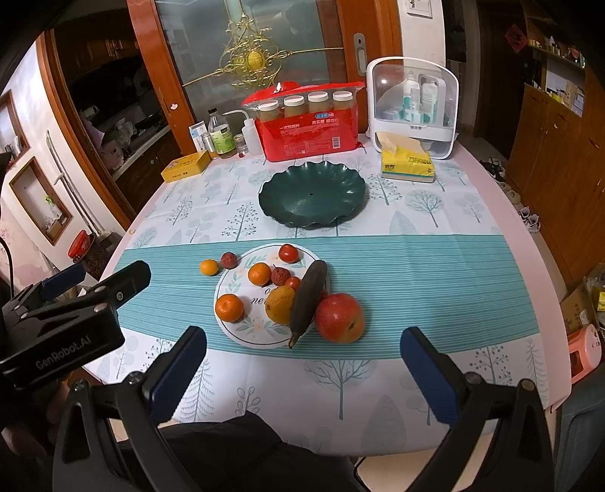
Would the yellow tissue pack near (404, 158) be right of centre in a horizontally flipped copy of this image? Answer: no
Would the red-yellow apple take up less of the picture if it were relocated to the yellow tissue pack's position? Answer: yes
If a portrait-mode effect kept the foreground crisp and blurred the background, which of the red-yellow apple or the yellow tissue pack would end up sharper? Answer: the red-yellow apple
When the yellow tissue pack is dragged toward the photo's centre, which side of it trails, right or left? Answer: right
